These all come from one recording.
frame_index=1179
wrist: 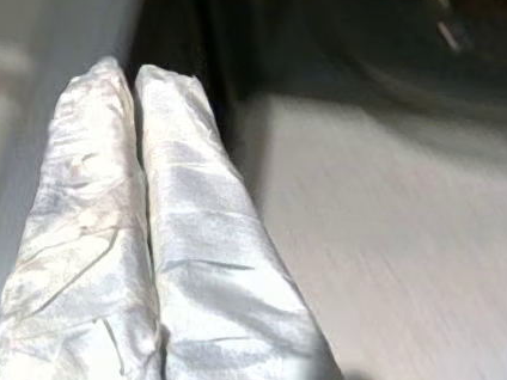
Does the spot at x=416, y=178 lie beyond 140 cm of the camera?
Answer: No.
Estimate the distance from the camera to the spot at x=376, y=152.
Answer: It's roughly 57.8 cm from the lens.
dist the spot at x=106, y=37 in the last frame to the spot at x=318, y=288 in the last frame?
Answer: Around 28.6 cm, point to point.
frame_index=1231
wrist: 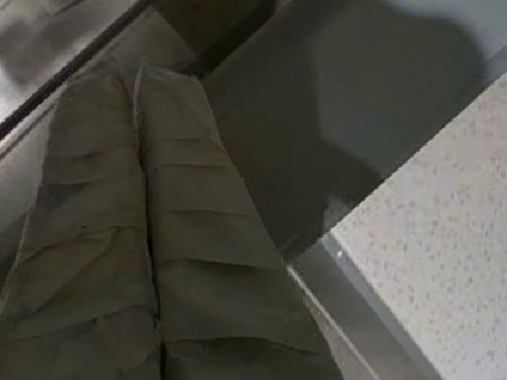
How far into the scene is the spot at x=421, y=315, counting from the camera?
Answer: Roughly 50.0 cm from the viewpoint.
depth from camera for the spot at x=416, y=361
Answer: It's roughly 50.6 cm from the lens.
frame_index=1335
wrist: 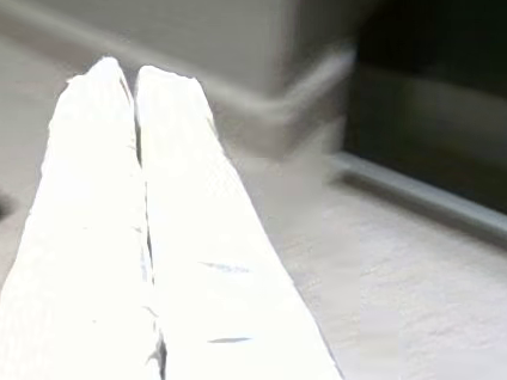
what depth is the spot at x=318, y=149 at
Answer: The camera is 64.0 cm from the spot at x=318, y=149.
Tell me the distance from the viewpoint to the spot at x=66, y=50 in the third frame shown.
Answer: It's roughly 72.6 cm from the lens.
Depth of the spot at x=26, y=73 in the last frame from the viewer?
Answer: Roughly 71.5 cm from the viewpoint.
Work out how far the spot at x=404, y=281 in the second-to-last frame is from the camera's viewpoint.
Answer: Close to 49.3 cm.
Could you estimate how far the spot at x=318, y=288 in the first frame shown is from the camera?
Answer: Somewhere near 53.1 cm.
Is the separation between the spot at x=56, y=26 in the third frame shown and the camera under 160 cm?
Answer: Yes.
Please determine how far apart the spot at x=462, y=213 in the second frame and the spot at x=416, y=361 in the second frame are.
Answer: Close to 9.2 cm.
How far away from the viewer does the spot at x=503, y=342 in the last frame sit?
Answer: Depth: 51.4 cm.
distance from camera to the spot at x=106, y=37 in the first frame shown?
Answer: Approximately 28.8 cm.
